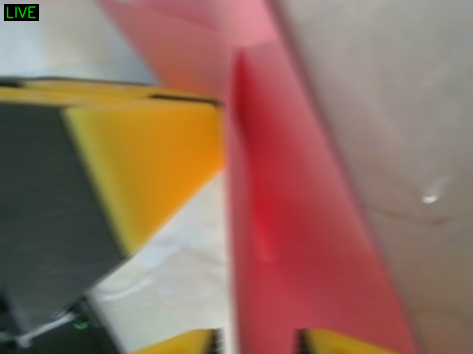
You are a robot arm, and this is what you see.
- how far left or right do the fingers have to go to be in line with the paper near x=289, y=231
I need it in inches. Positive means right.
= 0.3
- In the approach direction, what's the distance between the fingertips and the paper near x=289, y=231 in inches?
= 1.1
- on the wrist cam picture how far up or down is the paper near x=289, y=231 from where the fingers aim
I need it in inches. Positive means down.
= -0.5
